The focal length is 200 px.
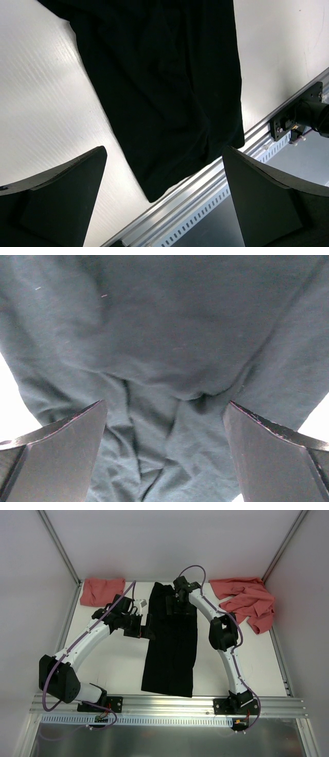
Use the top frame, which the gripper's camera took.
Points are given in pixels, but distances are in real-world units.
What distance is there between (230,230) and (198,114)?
38.7 centimetres

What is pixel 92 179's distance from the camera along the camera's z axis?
0.124 metres

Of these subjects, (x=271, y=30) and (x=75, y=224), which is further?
(x=271, y=30)

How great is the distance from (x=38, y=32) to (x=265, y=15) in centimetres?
36.8

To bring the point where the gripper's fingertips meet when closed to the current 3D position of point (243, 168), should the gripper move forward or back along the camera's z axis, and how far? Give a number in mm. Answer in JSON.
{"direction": "back", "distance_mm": 38}

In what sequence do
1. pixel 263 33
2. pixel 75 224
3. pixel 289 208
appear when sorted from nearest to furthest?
pixel 289 208, pixel 75 224, pixel 263 33

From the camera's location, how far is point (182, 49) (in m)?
0.297

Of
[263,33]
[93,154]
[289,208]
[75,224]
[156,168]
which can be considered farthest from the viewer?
[263,33]

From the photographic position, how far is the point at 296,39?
0.431 metres

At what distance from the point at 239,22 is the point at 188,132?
0.206 metres

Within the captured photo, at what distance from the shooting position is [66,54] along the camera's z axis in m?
0.232

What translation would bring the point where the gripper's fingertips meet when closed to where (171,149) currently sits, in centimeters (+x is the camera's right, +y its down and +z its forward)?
(1.0, 1.9, 16.8)

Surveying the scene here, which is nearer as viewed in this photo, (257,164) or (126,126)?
(257,164)

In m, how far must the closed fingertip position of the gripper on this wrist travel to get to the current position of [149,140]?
0.152

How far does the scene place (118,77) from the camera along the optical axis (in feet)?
0.843

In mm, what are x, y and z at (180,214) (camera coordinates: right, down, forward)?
(31, 186, 424)

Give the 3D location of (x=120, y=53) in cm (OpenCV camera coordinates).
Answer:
(-5.7, -9.1, 25.1)

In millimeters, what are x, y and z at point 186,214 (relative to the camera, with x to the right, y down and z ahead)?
(45, 190, 434)

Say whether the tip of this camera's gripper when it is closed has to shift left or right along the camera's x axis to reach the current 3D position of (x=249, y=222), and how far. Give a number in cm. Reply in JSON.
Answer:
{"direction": "right", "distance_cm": 4.5}

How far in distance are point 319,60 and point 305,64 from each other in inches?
2.29

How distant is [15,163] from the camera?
9.56 inches

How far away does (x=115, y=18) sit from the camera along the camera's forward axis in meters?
0.235

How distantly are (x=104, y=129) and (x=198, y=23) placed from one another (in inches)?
8.17

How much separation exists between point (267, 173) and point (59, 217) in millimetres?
94

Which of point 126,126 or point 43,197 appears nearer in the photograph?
point 43,197

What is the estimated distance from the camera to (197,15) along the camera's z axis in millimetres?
292

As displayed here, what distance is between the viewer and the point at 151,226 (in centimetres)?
39.4
